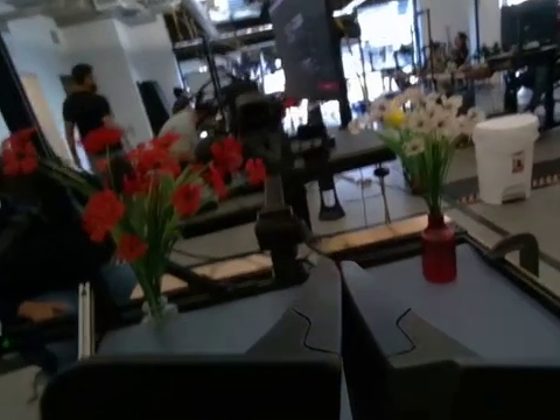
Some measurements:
| depth order the surface at (233, 331) vs the surface at (60, 303) - farther | surface at (60, 303) |
| the surface at (534, 286) depth estimate (centimeters) | 56.2 |
| depth at the surface at (550, 239) (centimeters) | 219.3 |
| range the surface at (233, 331) to the surface at (175, 75) (centimeters) | 527.9 |
